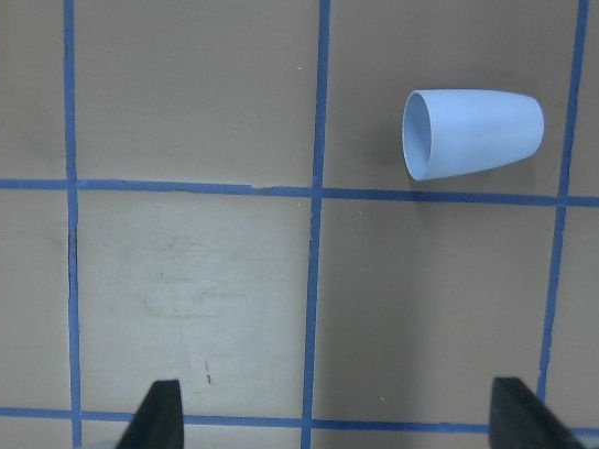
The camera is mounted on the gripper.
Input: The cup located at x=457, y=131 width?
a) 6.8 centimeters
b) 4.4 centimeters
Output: a) 6.8 centimeters
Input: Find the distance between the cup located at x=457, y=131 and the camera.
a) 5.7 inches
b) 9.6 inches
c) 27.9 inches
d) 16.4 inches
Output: d) 16.4 inches
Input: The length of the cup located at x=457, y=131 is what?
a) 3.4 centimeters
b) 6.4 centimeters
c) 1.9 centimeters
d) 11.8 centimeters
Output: d) 11.8 centimeters
